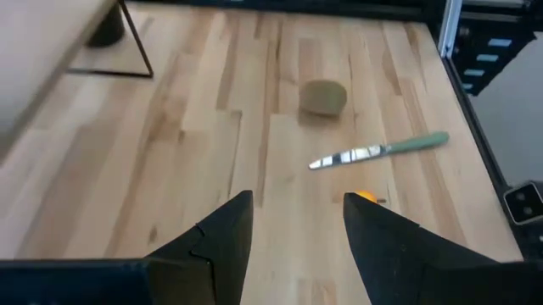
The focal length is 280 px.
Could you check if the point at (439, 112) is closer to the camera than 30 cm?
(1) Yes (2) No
(2) No
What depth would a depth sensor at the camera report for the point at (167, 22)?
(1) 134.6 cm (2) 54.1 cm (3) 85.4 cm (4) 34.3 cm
(2) 54.1 cm
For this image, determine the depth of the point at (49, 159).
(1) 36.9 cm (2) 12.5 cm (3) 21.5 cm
(1) 36.9 cm
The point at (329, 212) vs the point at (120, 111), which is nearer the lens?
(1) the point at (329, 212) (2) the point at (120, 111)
(1) the point at (329, 212)
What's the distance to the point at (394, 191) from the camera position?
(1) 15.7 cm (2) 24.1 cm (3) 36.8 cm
(3) 36.8 cm
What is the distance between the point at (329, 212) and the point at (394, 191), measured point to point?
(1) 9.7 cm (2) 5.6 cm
(1) 9.7 cm
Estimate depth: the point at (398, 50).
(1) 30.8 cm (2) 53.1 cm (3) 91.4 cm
(2) 53.1 cm
